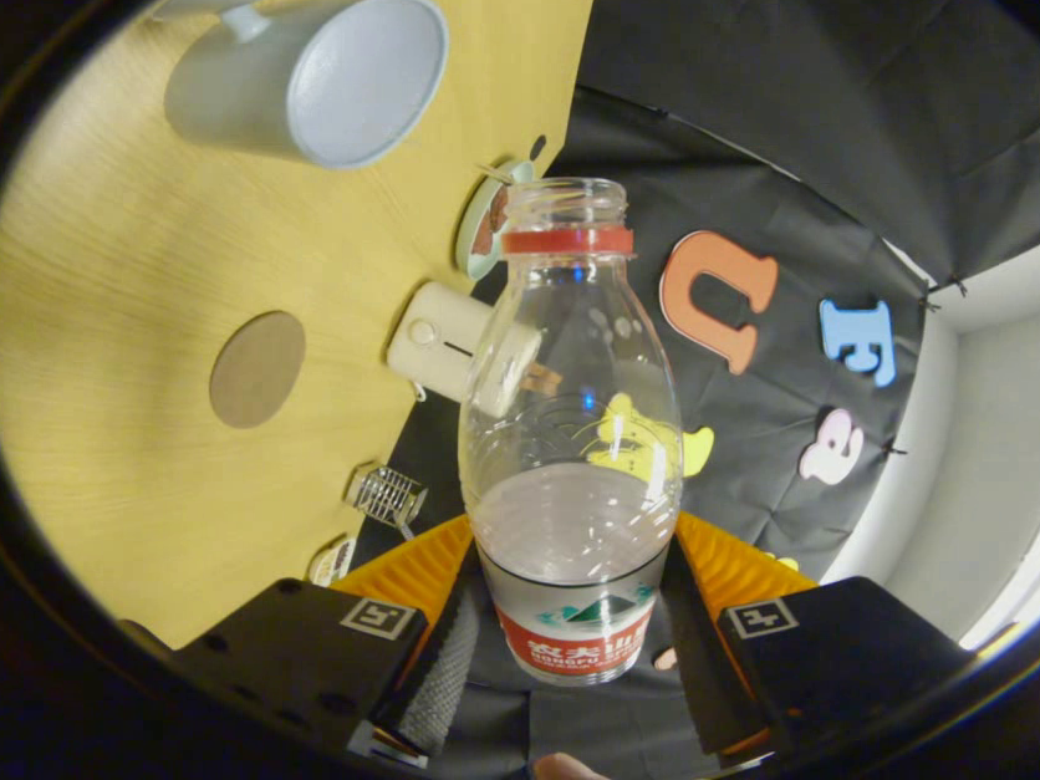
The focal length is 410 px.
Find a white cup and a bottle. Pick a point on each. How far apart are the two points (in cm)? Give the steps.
White cup: at (326, 116), depth ~ 7.7 cm
Bottle: at (569, 442), depth ~ 9.0 cm
Difference in the image plane ~ 11.6 cm
Depth difference = 9.0 - 7.7 = 1.3 cm
Straight-line distance = sqrt(difference in the image plane**2 + depth difference**2) = sqrt(11.6**2 + 1.3**2) = 11.7 cm
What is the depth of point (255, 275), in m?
0.23
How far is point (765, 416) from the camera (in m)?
0.93
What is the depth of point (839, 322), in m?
1.01
